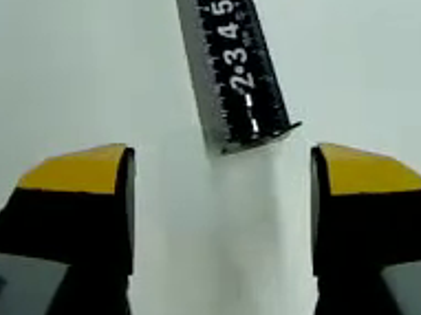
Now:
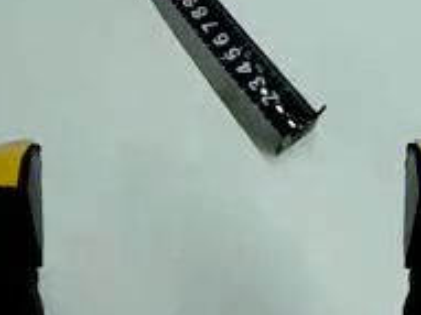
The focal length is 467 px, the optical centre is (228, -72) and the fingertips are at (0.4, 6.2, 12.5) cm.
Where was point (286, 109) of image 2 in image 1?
[256, 104]
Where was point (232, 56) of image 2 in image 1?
[221, 10]
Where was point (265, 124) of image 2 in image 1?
[220, 115]
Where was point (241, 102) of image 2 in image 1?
[205, 74]
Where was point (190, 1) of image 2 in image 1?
out of view
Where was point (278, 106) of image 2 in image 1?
[248, 96]
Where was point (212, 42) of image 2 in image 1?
out of view
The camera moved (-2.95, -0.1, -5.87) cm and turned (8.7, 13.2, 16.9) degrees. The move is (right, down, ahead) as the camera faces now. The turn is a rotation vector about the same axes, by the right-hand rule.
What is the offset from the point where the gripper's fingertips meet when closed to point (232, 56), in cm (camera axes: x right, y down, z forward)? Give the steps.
In image 1: (221, 10)
Lens distortion: small
Corrected for the turn = (221, 10) rotated by (-8.7, -13.2, -16.9) degrees = (147, 103)
Disparity in x = 147 - 232 = -85 px
Pixels from centre = 147 - 228 = -81 px
Depth = (focal length * move right - pixels from centre * move ahead) / disparity = (467 * (-2.95) - (-81) * (-5.87)) / (-85) = (-1377.65 - 475.47) / (-85) = -1853.12 / (-85) = 21.8 cm
Right of the camera = (x - centre x) * depth / focal length = (232 - 228) * 21.8 / 467 = 0.2 cm
Down from the camera = (y - centre y) * depth / focal length = (56 - (-72)) * 21.8 / 467 = 6.0 cm
From the fingertips = (right, down, depth) - fingertips = (0.2, 6.0, 21.8) - (0.4, 6.2, 12.5) = (-0.2, -0.2, 9.3) cm
Would closing now pinch that exact spot? no
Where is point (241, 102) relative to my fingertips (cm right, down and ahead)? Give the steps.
In image 1: (205, 74)
Lens distortion: significant, but it mostly cancels in the depth
Corrected for the turn = (205, 74) rotated by (-8.7, -13.2, -16.9) degrees = (150, 178)
Disparity in x = 150 - 241 = -91 px
Pixels from centre = 150 - 228 = -78 px
Depth = (focal length * move right - pixels from centre * move ahead) / disparity = (467 * (-2.95) - (-78) * (-5.87)) / (-91) = (-1377.65 - 457.86) / (-91) = -1835.51 / (-91) = 20.2 cm
Right of the camera: about 0.6 cm
Down from the camera: about 7.9 cm
From the fingertips = (right, down, depth) - fingertips = (0.6, 7.9, 20.2) - (0.4, 6.2, 12.5) = (0.2, 1.7, 7.7) cm
Would closing now pinch that exact spot? no
